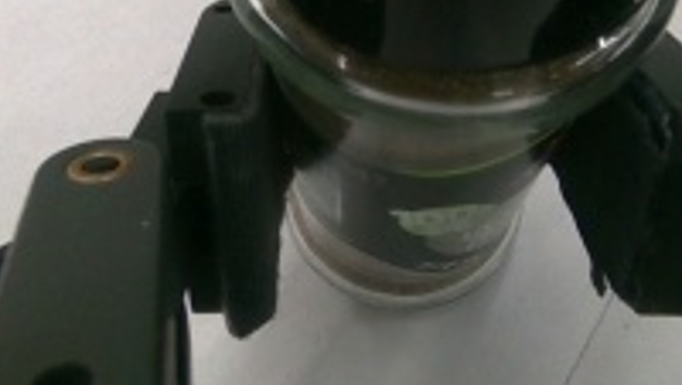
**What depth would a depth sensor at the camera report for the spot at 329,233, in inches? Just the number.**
4.0

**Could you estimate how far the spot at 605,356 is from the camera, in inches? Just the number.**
5.0

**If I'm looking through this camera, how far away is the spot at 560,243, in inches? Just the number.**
5.3

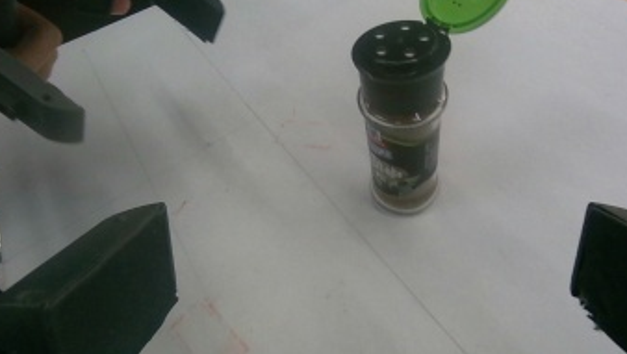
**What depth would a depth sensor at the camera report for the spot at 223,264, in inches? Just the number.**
9.5

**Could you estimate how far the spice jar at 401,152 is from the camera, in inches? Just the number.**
7.7

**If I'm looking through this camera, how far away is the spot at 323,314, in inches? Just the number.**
8.3

